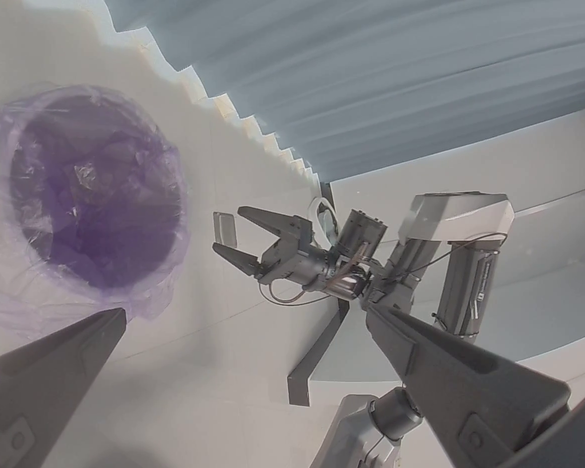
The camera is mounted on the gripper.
more remote of the spot at [379, 41] and the spot at [77, 44] - The spot at [379, 41]
estimated depth of the spot at [310, 329] - 55.4 inches
measured depth of the spot at [74, 62] - 13.2 inches
the spot at [314, 59] depth - 28.3 inches
the spot at [168, 193] observed depth - 11.5 inches
camera depth of the spot at [290, 347] - 45.1 inches
estimated 3D distance, the spot at [379, 41] to the spot at [74, 62] - 33.2 inches
point-to-point distance the spot at [314, 59]–the spot at [168, 193] - 27.6 inches
